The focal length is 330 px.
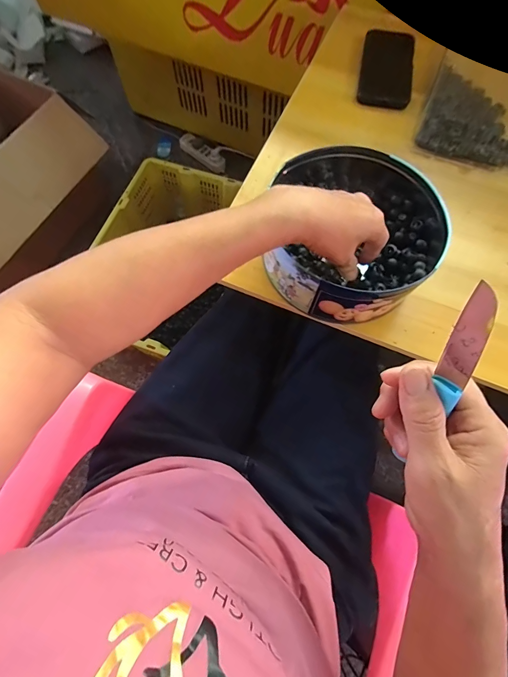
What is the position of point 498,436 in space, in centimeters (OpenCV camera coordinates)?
(14.6, 5.9, 19.8)

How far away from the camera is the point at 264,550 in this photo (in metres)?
0.33

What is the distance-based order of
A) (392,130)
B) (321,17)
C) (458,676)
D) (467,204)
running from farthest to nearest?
1. (321,17)
2. (392,130)
3. (467,204)
4. (458,676)

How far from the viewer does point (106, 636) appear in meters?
0.17

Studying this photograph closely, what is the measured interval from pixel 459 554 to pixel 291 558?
187 mm

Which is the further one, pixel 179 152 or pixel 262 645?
pixel 179 152

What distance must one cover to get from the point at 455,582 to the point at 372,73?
0.65 meters

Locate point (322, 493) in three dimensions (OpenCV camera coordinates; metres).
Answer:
(0.086, 0.193, 0.417)

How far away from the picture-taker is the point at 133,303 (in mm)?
245

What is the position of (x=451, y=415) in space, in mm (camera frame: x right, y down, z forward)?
(129, 50, 217)

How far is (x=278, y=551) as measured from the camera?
0.34m

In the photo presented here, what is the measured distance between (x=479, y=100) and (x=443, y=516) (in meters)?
0.58

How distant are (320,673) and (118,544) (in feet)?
0.67

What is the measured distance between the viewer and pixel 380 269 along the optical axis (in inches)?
14.93

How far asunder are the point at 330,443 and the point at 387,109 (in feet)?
1.64

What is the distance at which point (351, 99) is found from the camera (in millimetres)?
509

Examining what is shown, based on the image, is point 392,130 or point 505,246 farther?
point 392,130

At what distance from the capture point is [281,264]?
14.04 inches

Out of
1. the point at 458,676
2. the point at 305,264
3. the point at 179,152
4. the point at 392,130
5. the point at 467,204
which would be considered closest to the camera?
the point at 458,676

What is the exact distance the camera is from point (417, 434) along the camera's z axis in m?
0.20

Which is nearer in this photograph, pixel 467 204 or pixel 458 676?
pixel 458 676

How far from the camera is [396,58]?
526 mm

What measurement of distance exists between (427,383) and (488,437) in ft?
0.15
